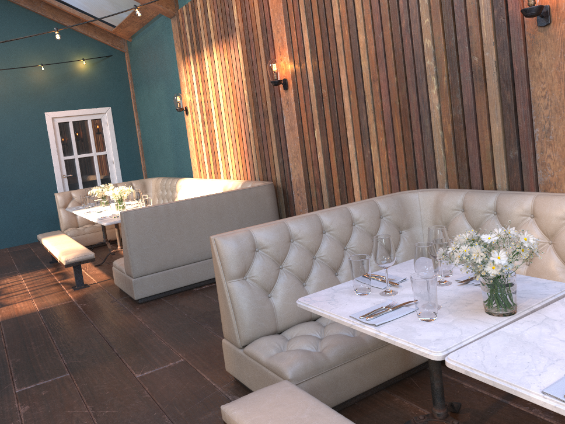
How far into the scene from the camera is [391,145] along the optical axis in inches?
159

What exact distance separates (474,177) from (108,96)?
25.5ft

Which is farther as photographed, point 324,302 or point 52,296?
point 52,296

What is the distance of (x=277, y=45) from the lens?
5.14 m

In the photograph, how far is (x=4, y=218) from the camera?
8778mm

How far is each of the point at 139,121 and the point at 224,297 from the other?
7542mm

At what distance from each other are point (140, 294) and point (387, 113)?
2694mm

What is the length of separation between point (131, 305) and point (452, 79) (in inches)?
131

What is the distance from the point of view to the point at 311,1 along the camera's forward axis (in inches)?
177

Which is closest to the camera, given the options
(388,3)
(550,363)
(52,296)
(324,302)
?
(550,363)

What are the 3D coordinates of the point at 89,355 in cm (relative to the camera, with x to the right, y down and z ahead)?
(-136, 101, 373)

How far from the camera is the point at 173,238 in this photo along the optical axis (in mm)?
4858

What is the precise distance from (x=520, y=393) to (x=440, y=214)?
7.08 ft

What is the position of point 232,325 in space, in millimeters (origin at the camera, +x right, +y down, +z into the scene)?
(-273, 619, 2889)

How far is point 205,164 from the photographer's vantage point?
7271mm

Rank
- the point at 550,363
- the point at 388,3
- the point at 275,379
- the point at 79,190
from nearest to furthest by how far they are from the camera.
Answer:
the point at 550,363
the point at 275,379
the point at 388,3
the point at 79,190

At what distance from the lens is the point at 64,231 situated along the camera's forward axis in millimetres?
7864

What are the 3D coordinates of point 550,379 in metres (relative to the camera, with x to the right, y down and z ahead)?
(0.70, 0.44, 1.38)

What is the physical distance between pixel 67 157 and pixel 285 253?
7.41 m

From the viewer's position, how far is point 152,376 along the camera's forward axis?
3.27m

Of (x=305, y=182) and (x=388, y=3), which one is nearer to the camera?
(x=388, y=3)

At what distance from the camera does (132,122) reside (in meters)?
9.75

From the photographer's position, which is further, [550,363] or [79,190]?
[79,190]
